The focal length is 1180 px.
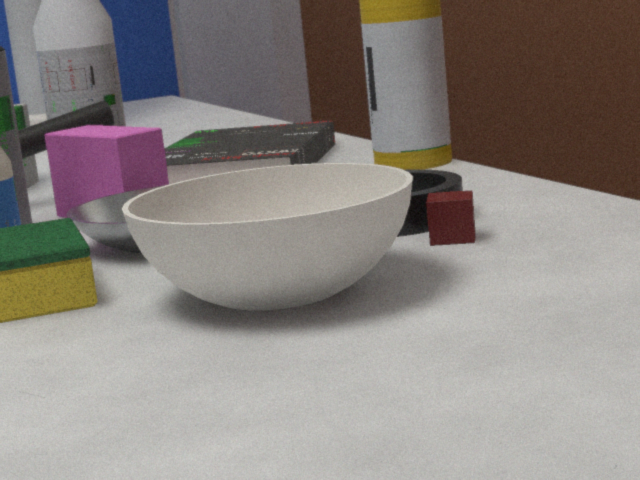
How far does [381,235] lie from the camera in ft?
1.863

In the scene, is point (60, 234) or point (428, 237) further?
point (428, 237)

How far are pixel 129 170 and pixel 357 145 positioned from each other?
315 millimetres

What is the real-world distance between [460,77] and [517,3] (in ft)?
0.522

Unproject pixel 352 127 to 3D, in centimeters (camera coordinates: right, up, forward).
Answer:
(4.7, 16.3, 170.7)

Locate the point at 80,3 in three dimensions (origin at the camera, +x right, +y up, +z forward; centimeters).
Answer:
(-19.6, 19.4, 96.7)

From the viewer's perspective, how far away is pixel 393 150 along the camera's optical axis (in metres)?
0.929

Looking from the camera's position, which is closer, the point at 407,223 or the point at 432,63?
the point at 407,223

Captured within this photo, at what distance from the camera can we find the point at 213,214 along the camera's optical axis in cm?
66.5

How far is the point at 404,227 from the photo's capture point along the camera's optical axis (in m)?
0.712

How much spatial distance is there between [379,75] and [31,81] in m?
0.528

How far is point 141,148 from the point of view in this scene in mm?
826

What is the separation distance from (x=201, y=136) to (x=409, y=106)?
24.2cm

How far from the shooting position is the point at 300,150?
3.107 feet

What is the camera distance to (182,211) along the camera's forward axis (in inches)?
25.73

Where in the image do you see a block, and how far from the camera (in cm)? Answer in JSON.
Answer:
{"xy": [103, 162], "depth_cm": 82.8}

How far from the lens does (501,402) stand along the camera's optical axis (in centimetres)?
43.7

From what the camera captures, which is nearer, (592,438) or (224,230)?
(592,438)
